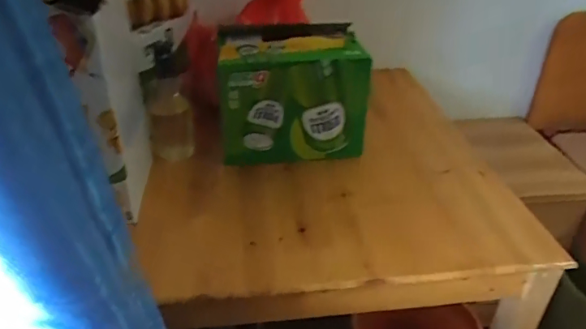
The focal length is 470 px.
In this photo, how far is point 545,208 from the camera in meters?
1.100

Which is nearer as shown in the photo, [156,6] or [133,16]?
[133,16]

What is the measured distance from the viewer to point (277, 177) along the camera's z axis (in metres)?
0.850

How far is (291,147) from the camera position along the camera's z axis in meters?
0.882

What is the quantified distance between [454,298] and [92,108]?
589 millimetres

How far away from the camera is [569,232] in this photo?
1135 millimetres

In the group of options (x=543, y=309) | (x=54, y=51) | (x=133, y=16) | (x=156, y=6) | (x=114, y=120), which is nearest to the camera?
(x=54, y=51)

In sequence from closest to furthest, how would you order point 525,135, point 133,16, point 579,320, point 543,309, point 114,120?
point 114,120 < point 543,309 < point 133,16 < point 579,320 < point 525,135

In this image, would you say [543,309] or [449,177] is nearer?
[543,309]

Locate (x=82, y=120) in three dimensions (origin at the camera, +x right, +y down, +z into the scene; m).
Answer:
(-0.144, -0.030, 0.323)

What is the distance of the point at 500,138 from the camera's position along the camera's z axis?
4.072 feet

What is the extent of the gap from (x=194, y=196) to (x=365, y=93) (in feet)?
1.166

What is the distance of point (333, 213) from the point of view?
0.788m

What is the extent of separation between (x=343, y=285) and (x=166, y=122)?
0.445 metres

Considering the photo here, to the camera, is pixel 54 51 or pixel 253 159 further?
pixel 253 159

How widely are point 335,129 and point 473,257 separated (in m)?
0.330

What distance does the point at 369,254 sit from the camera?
714 millimetres

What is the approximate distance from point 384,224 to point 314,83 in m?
0.266

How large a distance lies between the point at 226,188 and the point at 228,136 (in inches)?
4.00

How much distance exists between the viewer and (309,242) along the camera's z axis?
72.9cm

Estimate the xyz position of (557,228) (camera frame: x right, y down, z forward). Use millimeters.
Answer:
(632, 152, 1132)

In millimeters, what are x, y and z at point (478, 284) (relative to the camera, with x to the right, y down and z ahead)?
(275, 179, 701)

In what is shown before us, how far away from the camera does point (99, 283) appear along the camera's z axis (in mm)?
309
